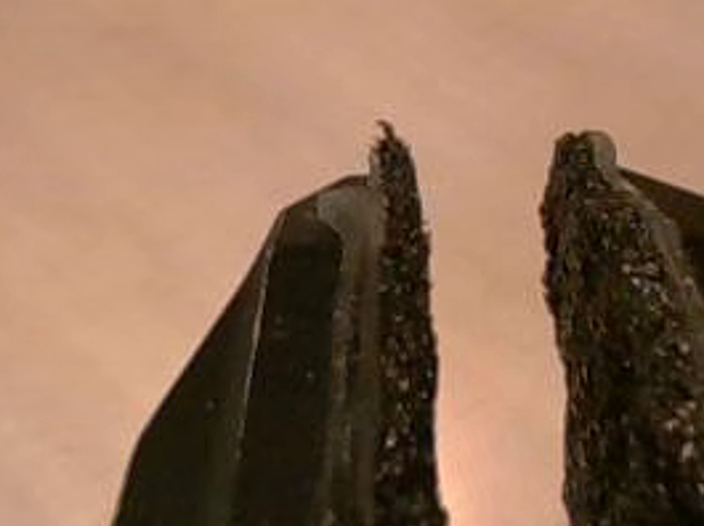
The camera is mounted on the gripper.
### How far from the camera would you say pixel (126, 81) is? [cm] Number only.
82

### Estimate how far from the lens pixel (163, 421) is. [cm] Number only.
7

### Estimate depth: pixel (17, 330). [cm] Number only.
78

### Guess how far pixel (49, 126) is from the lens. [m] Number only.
0.81

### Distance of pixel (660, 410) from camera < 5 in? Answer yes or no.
yes

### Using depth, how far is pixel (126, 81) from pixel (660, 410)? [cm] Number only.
79

